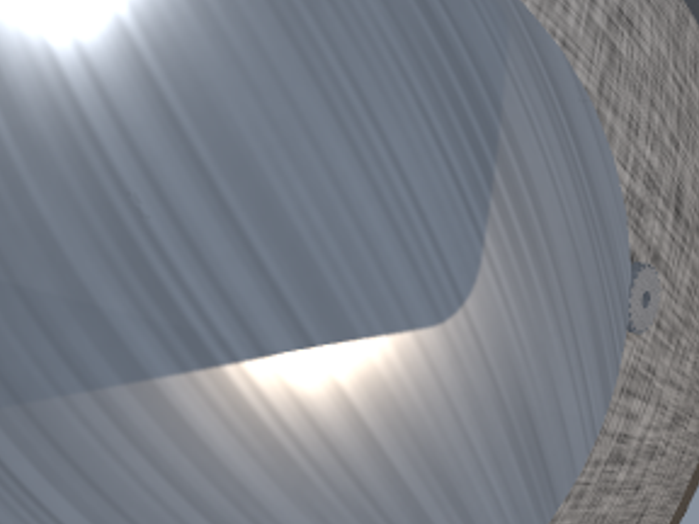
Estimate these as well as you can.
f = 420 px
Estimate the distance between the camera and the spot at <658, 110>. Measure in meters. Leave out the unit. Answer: 0.238
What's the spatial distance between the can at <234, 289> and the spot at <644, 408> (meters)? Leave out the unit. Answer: 0.348
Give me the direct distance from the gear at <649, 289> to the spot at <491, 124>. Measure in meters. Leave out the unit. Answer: 0.269
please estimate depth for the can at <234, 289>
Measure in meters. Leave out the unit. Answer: 0.020
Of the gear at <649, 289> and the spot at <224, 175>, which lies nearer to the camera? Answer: spot at <224, 175>
